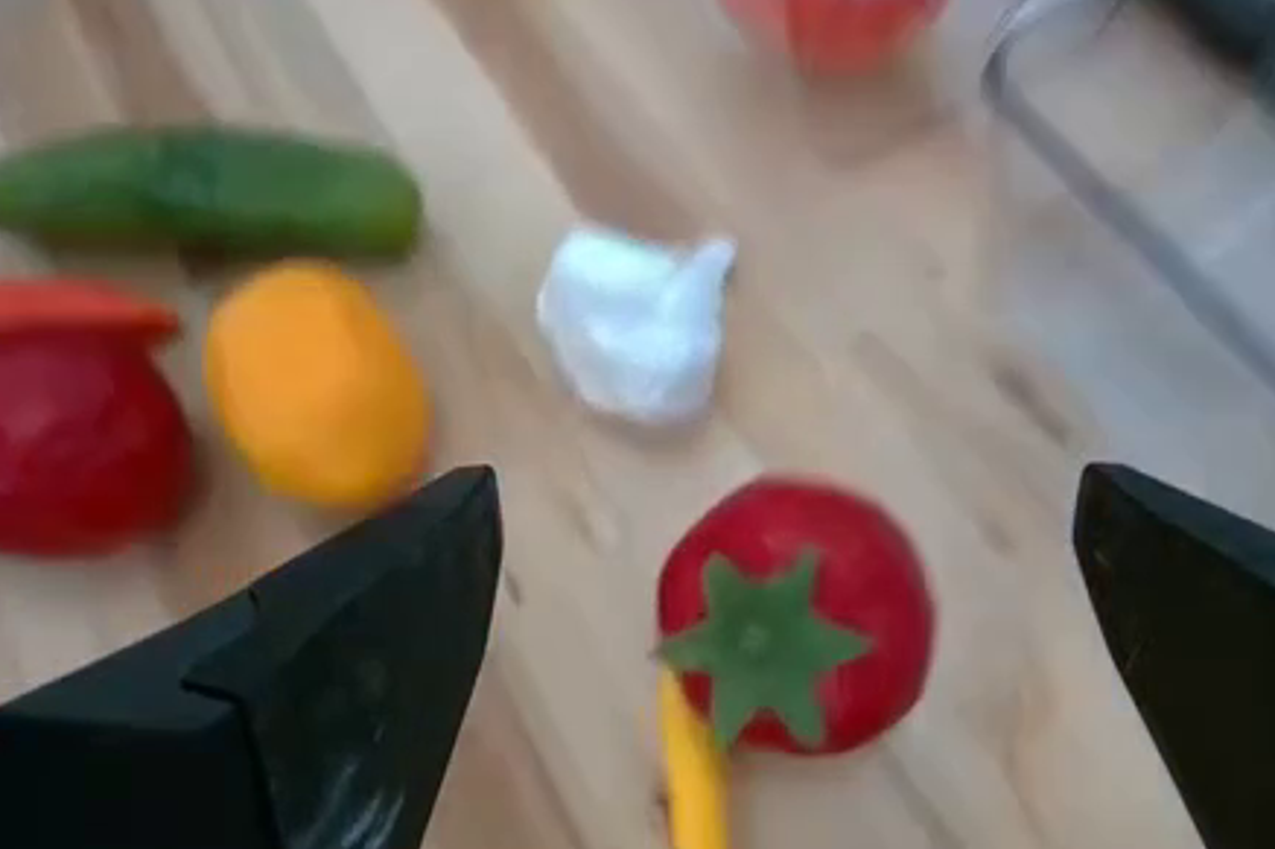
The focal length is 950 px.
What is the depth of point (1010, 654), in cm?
26.1
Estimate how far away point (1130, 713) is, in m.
0.252
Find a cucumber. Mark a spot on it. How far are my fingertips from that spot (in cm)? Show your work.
Where the fingertips would meet: at (793, 511), depth: about 10.9 cm
Cucumber: at (220, 188), depth: about 31.4 cm
Ahead = object depth - fingertip depth = 31.4 - 10.9 = 20.5 cm
Right of the fingertips: about -17.1 cm
Down from the fingertips: about -7.3 cm
Total distance = sqrt(ahead^2 + right^2 + down^2) = sqrt(20.5^2 + (-17.1)^2 + (-7.3)^2) = 27.7 cm
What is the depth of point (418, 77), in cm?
37.3
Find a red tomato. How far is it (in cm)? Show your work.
Pixel: (53, 444)
Opposite edges: (49, 336), (49, 555)
Apparent size = 555 - 336 = 219 px
Actual size: about 6.1 cm
Distance from the camera = focal length * actual size / apparent size = 950 * 6.1 / 219 = 26.5 cm
